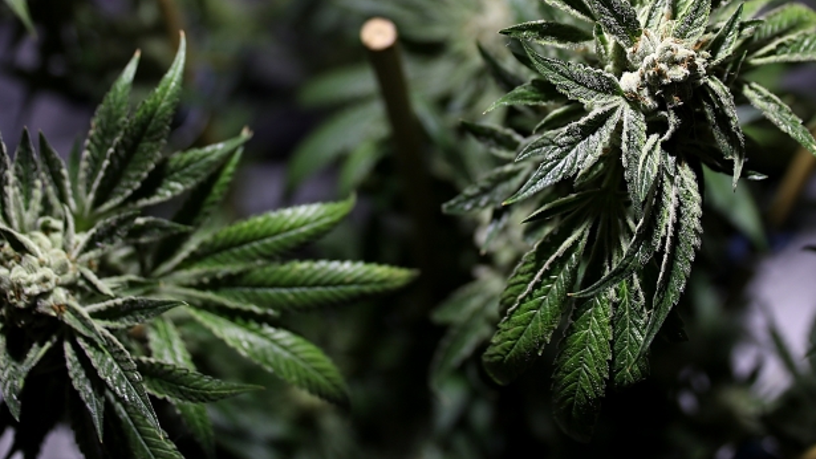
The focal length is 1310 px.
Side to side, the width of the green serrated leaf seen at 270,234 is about 15 millimeters.
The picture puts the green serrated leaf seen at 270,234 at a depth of 467 millimeters.
